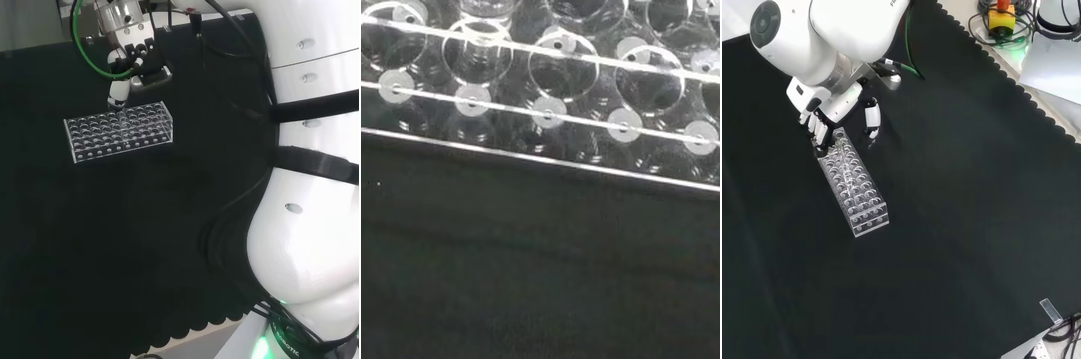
Say the depth of the point at x=383, y=211. (in inches)
9.9 inches.
Say the depth of the point at x=617, y=321. (in inches)
9.8 inches.
Say the depth of the point at x=446, y=302. (in inches)
9.6 inches.
Say the depth of the point at x=645, y=89. (in inches)
10.6 inches.
Say the depth of the point at x=490, y=311. (in inches)
9.6 inches.
Say the depth of the point at x=609, y=237. (in inches)
10.1 inches.
Between the point at x=446, y=302 and the point at x=609, y=237, what's the distance (inches)?
2.1 inches.
